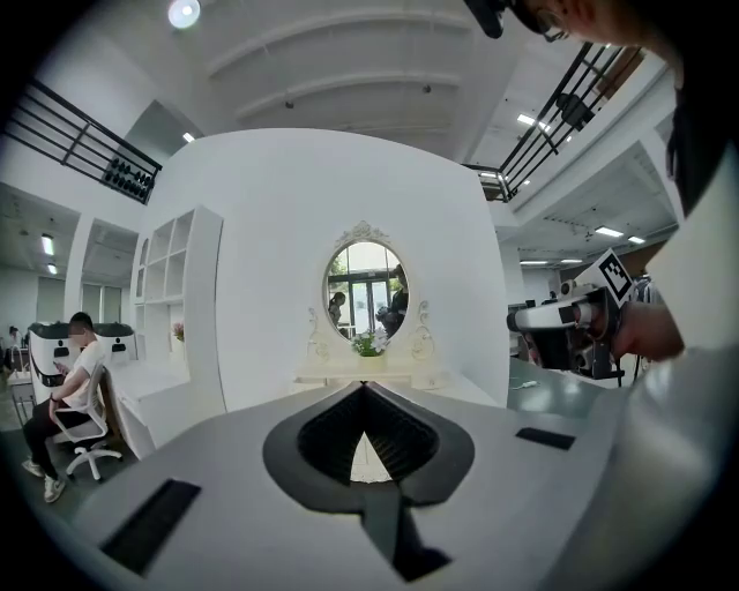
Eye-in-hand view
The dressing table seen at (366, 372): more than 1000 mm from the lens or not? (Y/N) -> N.
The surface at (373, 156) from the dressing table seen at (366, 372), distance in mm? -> Around 1338 mm.
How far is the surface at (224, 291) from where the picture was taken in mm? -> Around 1009 mm.
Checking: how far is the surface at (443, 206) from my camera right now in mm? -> Around 952 mm.
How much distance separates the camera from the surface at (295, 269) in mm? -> Around 959 mm.
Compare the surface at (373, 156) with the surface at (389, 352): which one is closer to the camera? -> The surface at (389, 352).
